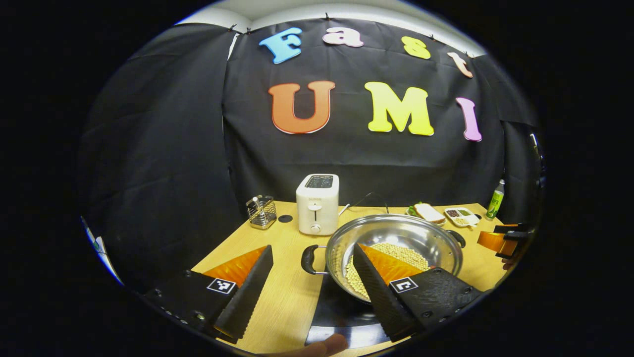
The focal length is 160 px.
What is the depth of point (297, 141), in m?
0.694
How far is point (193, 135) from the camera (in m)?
0.528
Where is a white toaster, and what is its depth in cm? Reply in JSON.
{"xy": [318, 190], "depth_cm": 43.9}
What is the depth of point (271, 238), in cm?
43.2
